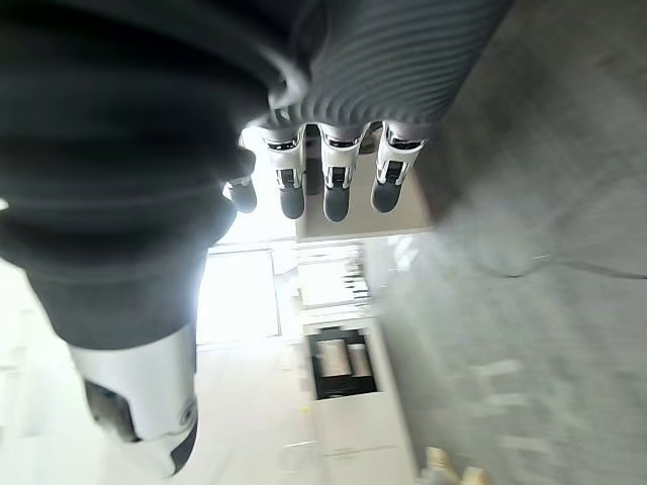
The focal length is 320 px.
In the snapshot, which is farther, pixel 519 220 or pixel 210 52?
pixel 519 220

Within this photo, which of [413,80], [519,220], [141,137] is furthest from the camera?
[519,220]

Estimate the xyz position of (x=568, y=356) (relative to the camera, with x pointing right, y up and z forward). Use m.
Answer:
(0.753, -0.283, 0.922)

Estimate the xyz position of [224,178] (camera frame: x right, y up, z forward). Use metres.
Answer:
(-0.016, 0.015, 0.061)

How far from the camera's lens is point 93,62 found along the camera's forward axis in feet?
0.150

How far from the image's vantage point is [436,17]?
63 millimetres

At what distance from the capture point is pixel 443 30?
0.216ft

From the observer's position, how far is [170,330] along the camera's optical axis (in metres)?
0.064

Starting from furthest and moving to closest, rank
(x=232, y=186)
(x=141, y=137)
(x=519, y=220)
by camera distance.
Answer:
(x=519, y=220) > (x=232, y=186) > (x=141, y=137)

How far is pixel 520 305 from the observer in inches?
43.53

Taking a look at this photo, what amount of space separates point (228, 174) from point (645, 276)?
0.988m

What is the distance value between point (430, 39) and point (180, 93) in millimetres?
53

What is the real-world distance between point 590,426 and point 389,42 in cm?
121.3

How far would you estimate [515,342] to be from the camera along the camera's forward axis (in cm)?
115.1

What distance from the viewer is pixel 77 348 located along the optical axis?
0.061m

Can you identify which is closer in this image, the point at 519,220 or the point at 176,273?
the point at 176,273

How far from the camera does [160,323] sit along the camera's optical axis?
0.061 metres

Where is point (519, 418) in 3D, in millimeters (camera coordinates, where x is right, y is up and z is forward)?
(772, -588, 1169)

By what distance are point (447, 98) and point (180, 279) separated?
8.2cm

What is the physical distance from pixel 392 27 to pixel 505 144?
4.127 feet

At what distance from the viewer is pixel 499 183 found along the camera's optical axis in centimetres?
113.4

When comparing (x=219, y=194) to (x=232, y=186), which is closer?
(x=219, y=194)
